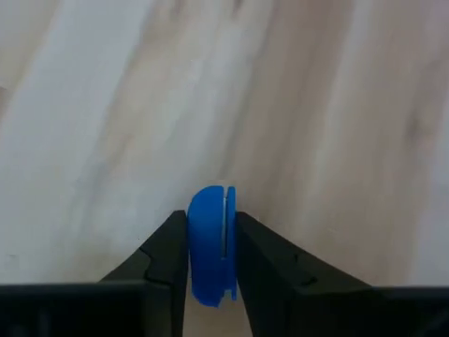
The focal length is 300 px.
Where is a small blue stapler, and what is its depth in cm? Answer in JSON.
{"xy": [210, 245], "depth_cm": 9.7}
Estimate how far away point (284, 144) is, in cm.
12.3
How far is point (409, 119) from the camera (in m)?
0.122
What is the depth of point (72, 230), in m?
0.121
